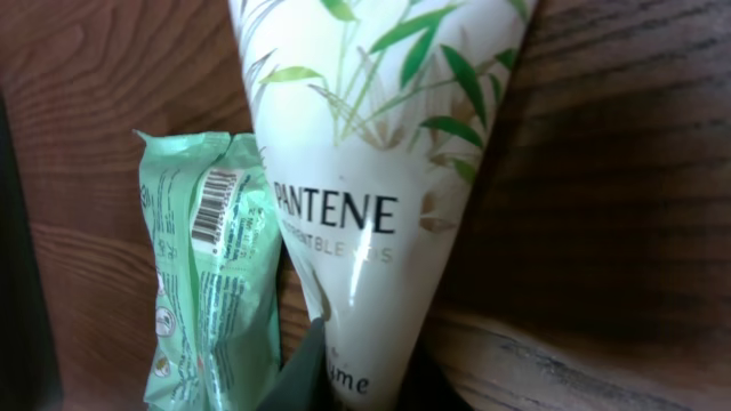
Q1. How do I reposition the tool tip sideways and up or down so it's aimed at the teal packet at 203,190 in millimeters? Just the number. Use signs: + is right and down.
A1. (-55, -22)

